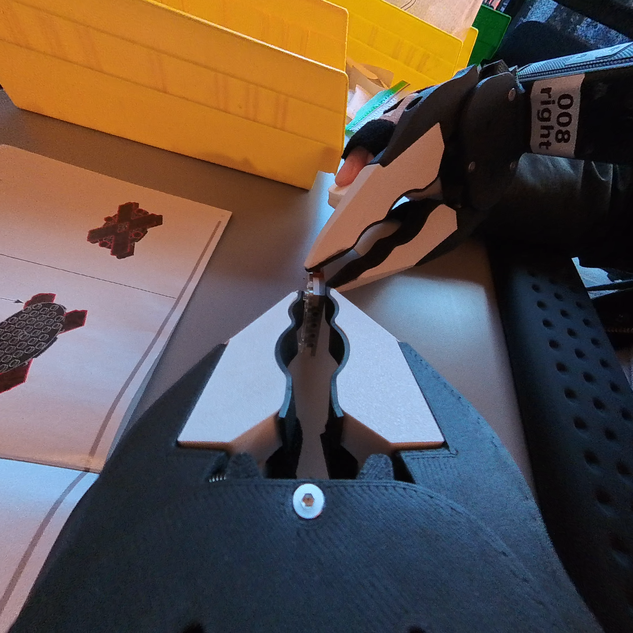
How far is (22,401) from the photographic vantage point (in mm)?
126

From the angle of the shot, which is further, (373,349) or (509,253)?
(509,253)

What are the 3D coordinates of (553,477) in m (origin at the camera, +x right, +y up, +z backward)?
(0.148, -0.101, -0.166)

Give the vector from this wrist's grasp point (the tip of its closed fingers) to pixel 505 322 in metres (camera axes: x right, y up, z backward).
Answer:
(0.174, -0.020, -0.090)

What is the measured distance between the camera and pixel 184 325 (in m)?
0.170

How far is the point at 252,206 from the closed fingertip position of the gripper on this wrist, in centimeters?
13.8

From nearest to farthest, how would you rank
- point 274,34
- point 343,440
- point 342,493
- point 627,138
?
point 342,493 → point 343,440 → point 627,138 → point 274,34

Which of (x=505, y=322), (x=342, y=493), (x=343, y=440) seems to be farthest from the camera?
(x=505, y=322)

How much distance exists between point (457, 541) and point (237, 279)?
0.186 meters

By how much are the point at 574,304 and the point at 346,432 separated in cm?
30.6

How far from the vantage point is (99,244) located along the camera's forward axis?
0.597ft

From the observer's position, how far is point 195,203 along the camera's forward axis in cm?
22.6

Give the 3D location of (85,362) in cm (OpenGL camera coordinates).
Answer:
(-12.3, -2.4, -14.1)

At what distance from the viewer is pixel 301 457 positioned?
0.147 m

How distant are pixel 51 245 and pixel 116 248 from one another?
0.036 metres

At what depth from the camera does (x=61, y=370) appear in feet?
0.447

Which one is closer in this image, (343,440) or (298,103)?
(343,440)

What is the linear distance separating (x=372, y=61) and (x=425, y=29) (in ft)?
0.286

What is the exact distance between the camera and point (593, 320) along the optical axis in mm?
249

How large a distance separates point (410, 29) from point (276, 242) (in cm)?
45.2

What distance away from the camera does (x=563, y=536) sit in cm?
15.0

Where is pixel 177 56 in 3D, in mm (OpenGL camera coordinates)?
(-98, 184, -188)

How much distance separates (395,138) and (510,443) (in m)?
0.208

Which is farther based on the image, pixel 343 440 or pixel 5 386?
pixel 5 386

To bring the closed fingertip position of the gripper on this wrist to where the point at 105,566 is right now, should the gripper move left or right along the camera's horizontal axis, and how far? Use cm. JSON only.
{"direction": "left", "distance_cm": 3.3}

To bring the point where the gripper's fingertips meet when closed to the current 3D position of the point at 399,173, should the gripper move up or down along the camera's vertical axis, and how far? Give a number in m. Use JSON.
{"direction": "up", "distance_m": 0.062}

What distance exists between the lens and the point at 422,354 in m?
0.206
